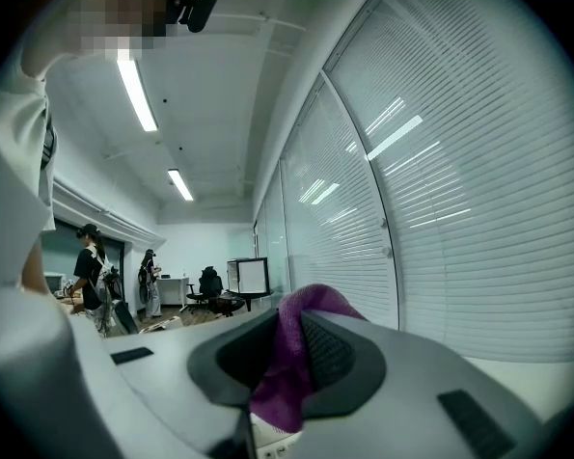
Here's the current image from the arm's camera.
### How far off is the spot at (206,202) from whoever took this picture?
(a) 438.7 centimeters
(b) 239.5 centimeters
a

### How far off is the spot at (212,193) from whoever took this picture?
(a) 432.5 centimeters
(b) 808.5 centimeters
a

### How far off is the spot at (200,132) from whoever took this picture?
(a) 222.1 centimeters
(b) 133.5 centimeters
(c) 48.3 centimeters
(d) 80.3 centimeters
a

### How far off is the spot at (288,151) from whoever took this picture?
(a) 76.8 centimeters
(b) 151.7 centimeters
b

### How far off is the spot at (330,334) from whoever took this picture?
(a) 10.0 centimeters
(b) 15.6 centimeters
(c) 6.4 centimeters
c

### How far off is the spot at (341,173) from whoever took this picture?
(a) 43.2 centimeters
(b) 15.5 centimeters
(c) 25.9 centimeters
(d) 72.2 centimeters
d

